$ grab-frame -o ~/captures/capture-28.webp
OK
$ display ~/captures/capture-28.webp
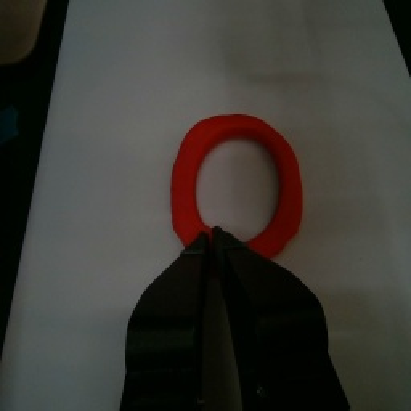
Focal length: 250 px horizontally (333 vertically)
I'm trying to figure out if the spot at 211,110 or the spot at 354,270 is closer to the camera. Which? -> The spot at 354,270
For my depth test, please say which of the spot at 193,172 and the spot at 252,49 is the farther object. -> The spot at 252,49
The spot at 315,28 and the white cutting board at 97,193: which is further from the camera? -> The spot at 315,28
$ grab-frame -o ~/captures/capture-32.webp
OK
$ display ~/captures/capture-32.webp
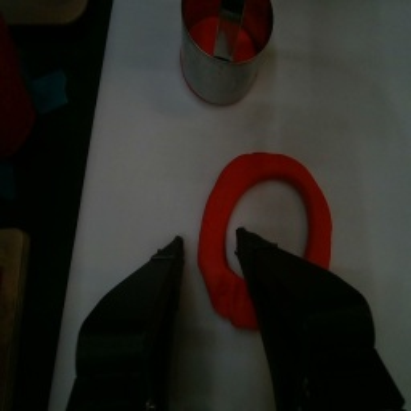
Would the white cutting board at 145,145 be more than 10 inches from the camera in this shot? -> No
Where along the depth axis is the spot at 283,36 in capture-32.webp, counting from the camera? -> About 7.0 inches
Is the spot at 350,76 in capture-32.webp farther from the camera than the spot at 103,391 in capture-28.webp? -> Yes
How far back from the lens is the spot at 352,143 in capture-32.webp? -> About 6.5 inches
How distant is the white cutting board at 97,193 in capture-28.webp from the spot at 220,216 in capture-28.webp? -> About 3.1 inches
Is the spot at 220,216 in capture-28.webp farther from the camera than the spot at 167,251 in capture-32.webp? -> Yes
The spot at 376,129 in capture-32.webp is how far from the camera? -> About 6.6 inches
